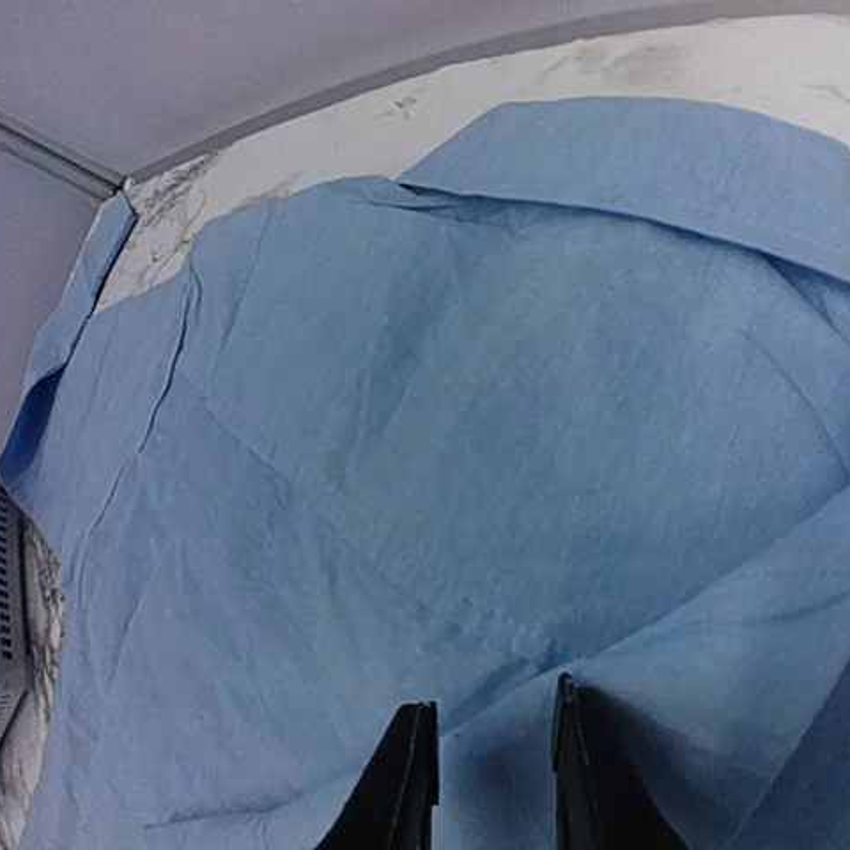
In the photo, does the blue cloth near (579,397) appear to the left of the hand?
no
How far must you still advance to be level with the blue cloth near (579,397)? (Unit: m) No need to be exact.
The blue cloth near (579,397): 0.06 m.
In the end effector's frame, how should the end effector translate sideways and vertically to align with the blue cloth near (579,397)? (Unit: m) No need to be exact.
Shift 0.02 m to the right and 0.03 m up.
